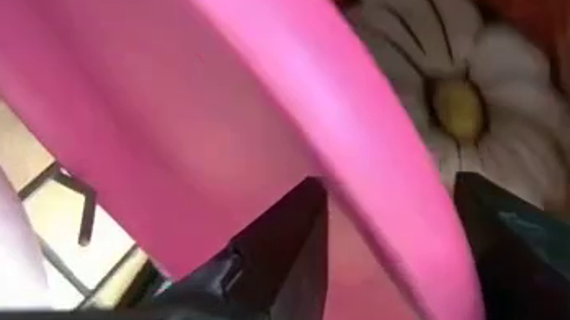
> From this vantage point, how far off is the surface at <479, 296> in inches? Answer in a sentence.
That's 3.2 inches.
> What's nearer the camera in this picture, the surface at <49, 275> or the surface at <557, 297>? Tell me briefly.
The surface at <557, 297>, by the look of it.
> what depth is the surface at <472, 211> at
(in inches) Answer in a sentence.
Its depth is about 3.5 inches.
> I want to know how far the surface at <369, 193> is from the camera. (in inches) Answer in a sentence.
The surface at <369, 193> sits about 2.8 inches away.
> What's the distance from my viewpoint to the surface at <484, 226> in inches? Tell me briefly.
3.4 inches or so.
> Could you estimate how far the surface at <306, 278> is from the camera in inches? Tell me briefly.
Depth: 3.1 inches.
